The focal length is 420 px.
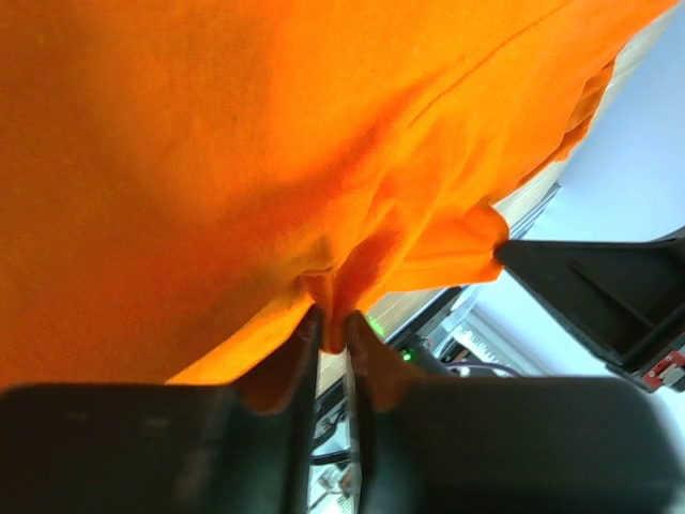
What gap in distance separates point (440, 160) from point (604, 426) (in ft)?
0.389

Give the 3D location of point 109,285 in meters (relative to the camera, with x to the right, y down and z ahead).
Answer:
(-0.043, 0.005, 0.077)

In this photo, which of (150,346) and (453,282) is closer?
(150,346)

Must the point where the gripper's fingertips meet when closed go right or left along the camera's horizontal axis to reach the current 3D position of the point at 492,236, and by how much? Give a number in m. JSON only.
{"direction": "right", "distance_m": 0.083}

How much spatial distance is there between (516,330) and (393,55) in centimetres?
68.7

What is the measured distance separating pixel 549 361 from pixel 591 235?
252mm

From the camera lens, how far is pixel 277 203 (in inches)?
3.81

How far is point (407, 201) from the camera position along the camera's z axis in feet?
0.468

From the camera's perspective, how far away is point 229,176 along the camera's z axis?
0.081 m

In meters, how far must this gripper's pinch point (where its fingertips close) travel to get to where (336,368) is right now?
0.158

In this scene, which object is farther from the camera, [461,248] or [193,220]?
[461,248]

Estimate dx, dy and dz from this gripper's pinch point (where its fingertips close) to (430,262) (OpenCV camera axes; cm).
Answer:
(4.4, -1.7, 4.5)

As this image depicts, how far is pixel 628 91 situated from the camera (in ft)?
1.294

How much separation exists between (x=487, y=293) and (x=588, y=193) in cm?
24.4

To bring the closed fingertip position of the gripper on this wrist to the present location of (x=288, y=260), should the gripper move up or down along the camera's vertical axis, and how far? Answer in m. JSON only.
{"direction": "up", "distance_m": 0.018}

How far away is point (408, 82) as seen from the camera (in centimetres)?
9.9

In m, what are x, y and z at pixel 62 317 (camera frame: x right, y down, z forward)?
(-0.049, 0.010, 0.073)

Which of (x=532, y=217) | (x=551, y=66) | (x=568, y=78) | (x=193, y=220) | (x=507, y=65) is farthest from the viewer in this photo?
(x=532, y=217)

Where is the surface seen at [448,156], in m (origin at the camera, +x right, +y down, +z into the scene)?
(0.036, -0.035, 0.144)

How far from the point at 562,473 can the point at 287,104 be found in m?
0.071

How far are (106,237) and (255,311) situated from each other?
0.048 meters

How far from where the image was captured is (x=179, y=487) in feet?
0.094

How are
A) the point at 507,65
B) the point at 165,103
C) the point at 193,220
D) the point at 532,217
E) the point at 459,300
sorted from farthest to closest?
the point at 532,217 > the point at 459,300 > the point at 507,65 > the point at 193,220 > the point at 165,103

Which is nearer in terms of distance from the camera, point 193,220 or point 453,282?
point 193,220

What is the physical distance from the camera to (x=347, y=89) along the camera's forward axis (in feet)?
0.285

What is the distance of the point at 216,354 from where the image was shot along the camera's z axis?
113mm

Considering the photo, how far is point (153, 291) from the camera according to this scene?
8.5 cm
